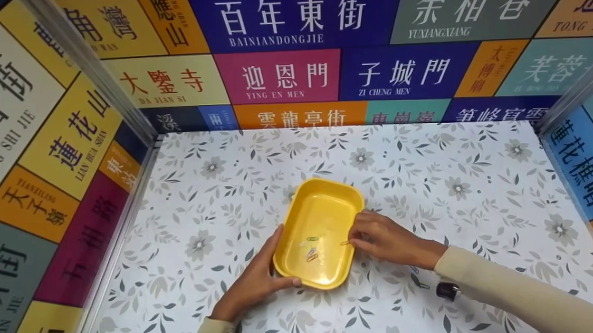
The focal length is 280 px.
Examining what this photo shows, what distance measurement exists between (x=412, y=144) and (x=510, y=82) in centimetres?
27.8

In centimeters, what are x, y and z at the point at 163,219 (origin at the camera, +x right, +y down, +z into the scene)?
(-34.9, 13.9, 73.4)

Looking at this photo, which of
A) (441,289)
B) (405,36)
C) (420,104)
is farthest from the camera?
(420,104)

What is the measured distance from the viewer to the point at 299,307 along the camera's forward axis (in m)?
0.584

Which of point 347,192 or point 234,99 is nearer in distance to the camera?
point 347,192

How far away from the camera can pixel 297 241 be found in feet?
2.162

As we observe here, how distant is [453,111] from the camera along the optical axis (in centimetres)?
80.0

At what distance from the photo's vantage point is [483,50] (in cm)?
63.5

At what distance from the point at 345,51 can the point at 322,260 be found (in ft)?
1.596

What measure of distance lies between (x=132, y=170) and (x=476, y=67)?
99.2 cm

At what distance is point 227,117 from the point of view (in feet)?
2.823

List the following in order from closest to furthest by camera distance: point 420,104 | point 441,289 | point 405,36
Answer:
point 441,289
point 405,36
point 420,104

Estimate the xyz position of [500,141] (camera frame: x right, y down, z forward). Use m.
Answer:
(0.579, -0.071, 0.777)

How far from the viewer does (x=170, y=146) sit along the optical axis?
2.856 feet

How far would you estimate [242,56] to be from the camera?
0.682 meters

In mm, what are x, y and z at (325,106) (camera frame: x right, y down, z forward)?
(83, -172, 808)

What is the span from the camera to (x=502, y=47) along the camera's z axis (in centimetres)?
62.8

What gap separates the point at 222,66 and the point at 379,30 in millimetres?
384

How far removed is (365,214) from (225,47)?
1.628 ft

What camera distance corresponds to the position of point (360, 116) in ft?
2.712

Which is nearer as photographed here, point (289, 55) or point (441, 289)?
point (441, 289)

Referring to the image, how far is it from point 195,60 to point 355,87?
16.30 inches

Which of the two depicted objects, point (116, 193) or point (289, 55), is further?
point (116, 193)
